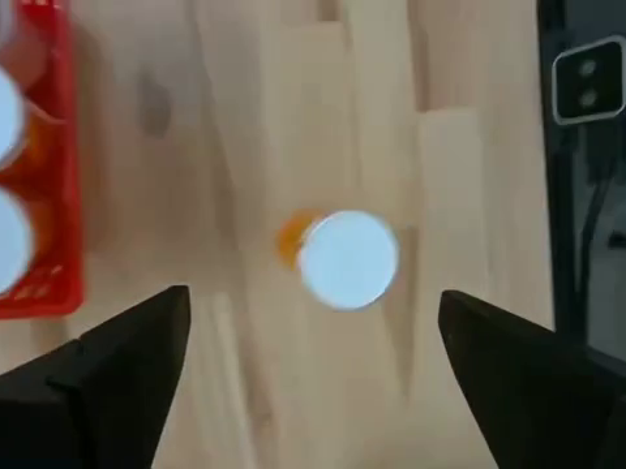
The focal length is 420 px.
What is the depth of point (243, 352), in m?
0.251
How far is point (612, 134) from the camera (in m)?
0.252
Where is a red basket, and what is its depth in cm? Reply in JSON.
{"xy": [47, 295], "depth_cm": 17.5}
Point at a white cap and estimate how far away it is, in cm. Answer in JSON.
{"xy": [348, 255], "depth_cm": 18.9}
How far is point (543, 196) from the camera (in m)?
0.291
